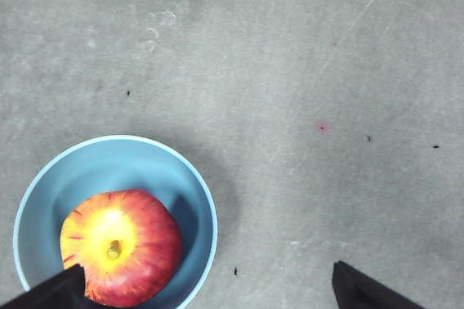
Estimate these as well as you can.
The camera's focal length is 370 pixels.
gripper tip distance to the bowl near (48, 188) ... 16cm.
